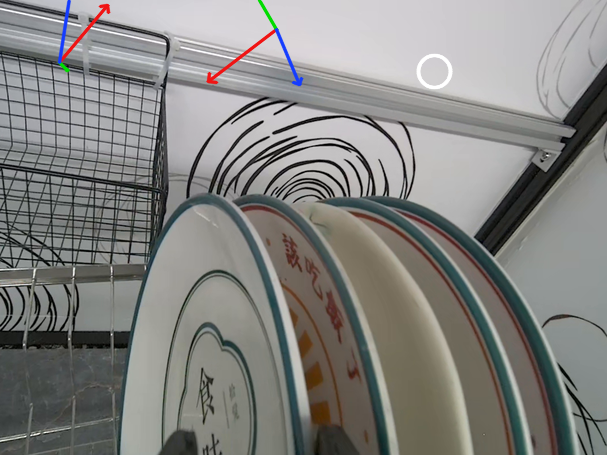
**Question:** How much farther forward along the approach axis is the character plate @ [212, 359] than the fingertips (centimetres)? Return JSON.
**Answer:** {"value_cm": 4.7}

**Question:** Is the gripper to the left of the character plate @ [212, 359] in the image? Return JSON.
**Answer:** {"value": false}

